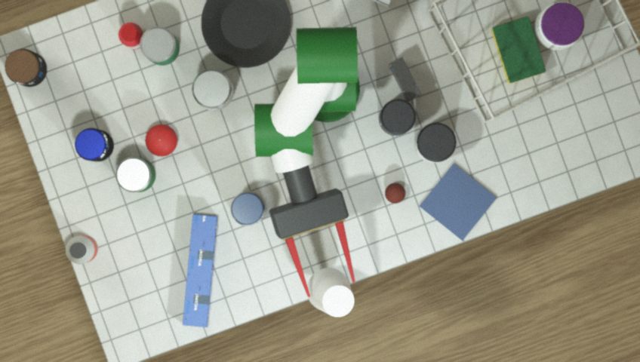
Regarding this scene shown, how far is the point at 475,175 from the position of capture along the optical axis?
4.010 meters

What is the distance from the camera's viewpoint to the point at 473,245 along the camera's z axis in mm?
4814

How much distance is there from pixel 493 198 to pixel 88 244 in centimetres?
77.2

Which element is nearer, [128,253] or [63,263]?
[128,253]

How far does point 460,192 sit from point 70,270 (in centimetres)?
118.1

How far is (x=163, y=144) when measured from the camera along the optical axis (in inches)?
155.68

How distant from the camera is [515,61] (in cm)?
397.3

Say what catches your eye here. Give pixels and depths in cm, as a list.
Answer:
- can (159,46): 388.8 cm
- jar (559,26): 391.0 cm

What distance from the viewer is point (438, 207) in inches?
157.63

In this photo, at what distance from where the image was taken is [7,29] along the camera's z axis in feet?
15.797

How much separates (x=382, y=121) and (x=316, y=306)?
364mm

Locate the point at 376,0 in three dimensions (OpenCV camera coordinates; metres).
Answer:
(0.108, -0.341, 3.967)

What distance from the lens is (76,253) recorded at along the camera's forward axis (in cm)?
389.6

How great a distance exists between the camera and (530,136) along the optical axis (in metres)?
4.010

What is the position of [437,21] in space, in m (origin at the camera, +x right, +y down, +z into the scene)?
(0.224, -0.305, 4.011)

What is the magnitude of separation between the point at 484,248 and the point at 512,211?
0.810 m

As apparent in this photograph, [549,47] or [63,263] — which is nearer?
[549,47]
